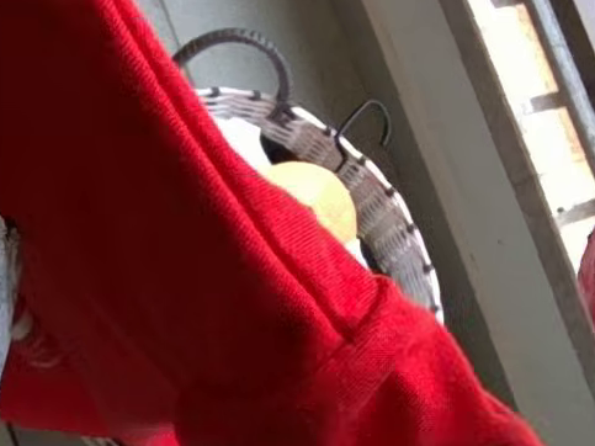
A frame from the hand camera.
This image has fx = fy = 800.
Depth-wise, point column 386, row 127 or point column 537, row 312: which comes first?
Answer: Looks like point column 537, row 312.
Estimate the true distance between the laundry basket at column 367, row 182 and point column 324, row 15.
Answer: approx 498 mm
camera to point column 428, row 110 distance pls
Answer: The camera is 1050 mm from point column 428, row 110.
